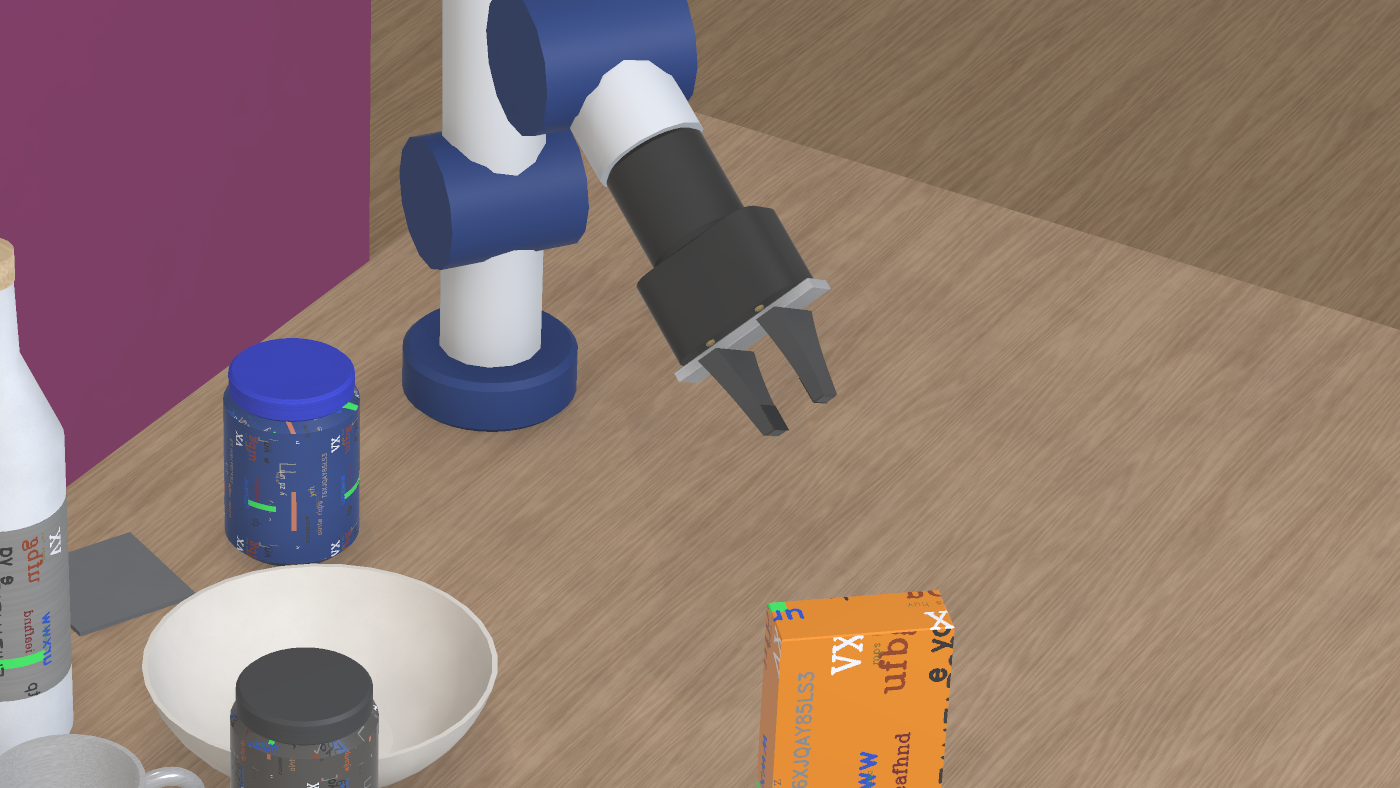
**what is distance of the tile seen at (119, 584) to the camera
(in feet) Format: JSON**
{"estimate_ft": 9}

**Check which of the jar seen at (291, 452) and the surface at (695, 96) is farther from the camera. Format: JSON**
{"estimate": "surface at (695, 96)"}

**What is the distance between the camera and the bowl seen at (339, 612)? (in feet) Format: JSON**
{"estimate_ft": 9}

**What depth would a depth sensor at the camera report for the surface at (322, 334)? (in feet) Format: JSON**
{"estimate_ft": 10}

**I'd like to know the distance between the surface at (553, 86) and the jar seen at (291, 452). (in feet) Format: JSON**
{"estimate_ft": 1}

